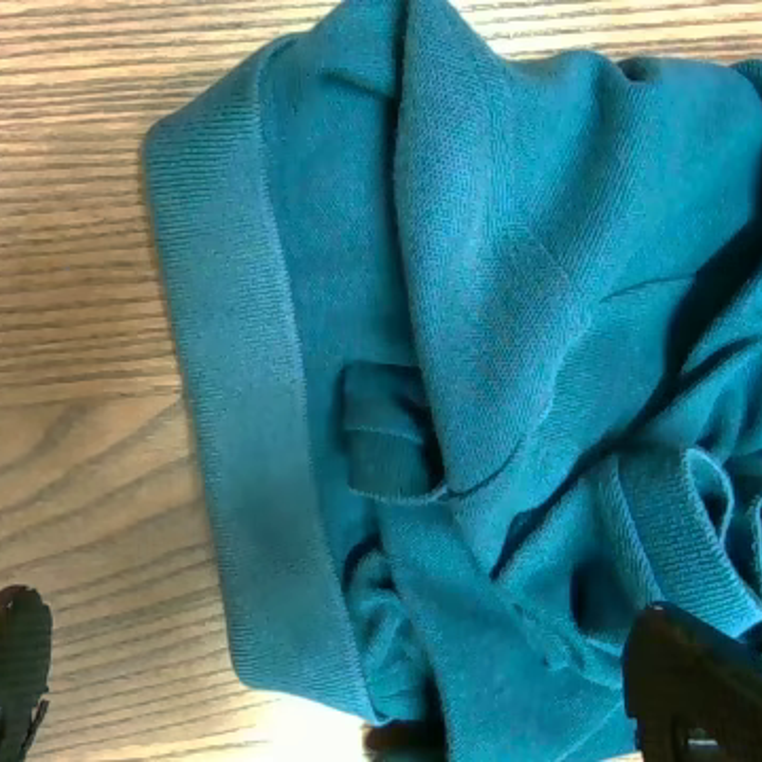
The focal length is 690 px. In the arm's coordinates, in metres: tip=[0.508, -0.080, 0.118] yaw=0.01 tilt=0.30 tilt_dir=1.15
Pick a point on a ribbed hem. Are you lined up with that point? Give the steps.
Ribbed hem: at (278, 424)
Spot straight below the gripper: (293, 429)
Offset right in the image ~ -0.005 m
Offset up in the image ~ 0.002 m
Image right, in the arm's axes = (cos(yaw), sin(yaw)) = (cos(0.01), sin(0.01)) = (1.000, 0.010)
Image up, in the arm's axes = (-sin(yaw), cos(yaw)) = (-0.010, 1.000)
Move = offset right * image right + offset up * image up = -0.005 * (1.000, 0.010) + 0.002 * (-0.010, 1.000) = (-0.005, 0.002) m
Target = tip + move = (0.508, -0.080) + (-0.005, 0.002) = (0.503, -0.078) m
Length of the move = sqrt((-0.005)**2 + 0.002**2) = 0.005 m
Lined up (within 0.02 m)? 0.005 < 0.02, so yes
